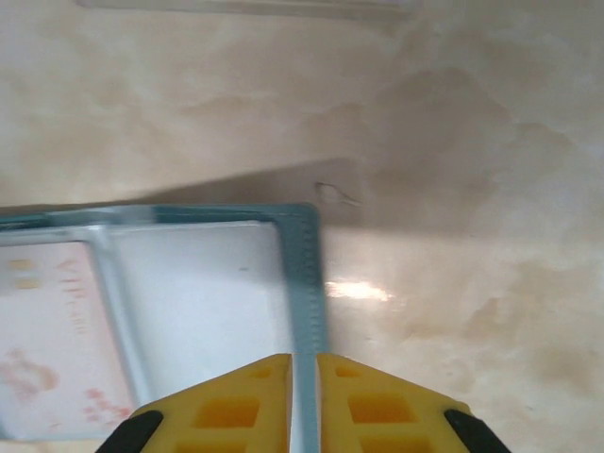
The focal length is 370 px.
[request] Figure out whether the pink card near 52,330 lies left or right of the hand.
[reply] left
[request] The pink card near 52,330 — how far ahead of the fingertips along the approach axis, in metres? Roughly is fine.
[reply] 0.04 m
